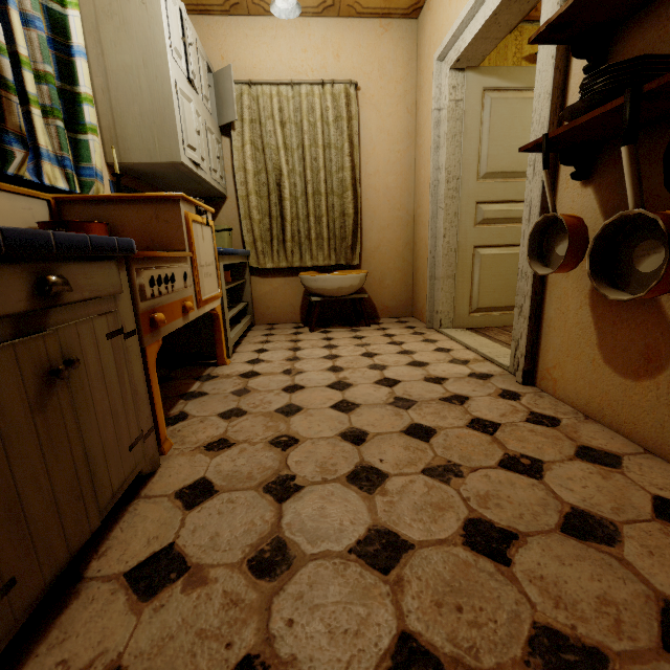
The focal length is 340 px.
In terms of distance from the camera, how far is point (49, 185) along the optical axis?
1702 millimetres

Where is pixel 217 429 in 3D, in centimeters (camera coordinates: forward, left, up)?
(149, 52, -42)

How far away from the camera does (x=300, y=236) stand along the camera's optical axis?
355cm

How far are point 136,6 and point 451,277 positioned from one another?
283 cm

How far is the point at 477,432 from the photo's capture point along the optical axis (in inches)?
54.6

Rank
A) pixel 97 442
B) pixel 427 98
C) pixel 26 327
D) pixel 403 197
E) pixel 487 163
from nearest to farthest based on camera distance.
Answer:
pixel 26 327
pixel 97 442
pixel 487 163
pixel 427 98
pixel 403 197

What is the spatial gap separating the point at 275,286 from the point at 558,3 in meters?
2.92

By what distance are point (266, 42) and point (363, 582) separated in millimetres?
4186

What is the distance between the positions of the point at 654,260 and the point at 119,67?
2.85 meters

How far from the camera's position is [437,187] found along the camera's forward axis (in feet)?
9.71

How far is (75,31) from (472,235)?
9.42 feet

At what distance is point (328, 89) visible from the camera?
322cm

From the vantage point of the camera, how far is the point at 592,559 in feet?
2.66

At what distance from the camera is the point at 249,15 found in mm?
3115

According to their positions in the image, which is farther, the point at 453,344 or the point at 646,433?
the point at 453,344

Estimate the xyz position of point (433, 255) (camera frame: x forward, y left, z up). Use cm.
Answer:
(310, -91, 73)

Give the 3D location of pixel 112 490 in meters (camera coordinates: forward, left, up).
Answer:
(0.93, 0.62, -0.43)

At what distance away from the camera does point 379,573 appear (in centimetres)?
80

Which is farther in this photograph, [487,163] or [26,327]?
[487,163]

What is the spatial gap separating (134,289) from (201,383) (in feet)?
3.26

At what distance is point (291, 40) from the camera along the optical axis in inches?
126

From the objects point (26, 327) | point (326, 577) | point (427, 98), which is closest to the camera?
point (26, 327)
